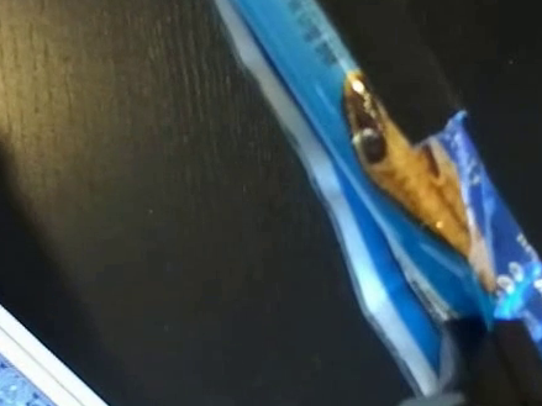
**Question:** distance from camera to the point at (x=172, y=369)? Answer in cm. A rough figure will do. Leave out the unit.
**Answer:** 31

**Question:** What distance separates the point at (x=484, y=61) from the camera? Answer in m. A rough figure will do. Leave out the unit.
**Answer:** 0.42

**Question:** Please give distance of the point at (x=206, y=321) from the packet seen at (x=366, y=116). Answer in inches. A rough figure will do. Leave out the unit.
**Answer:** 7

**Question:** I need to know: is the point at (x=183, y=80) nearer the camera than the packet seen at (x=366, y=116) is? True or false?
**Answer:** False.

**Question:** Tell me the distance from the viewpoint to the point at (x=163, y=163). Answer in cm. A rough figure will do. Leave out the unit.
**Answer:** 33

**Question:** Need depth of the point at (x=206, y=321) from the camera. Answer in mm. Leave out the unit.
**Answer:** 325

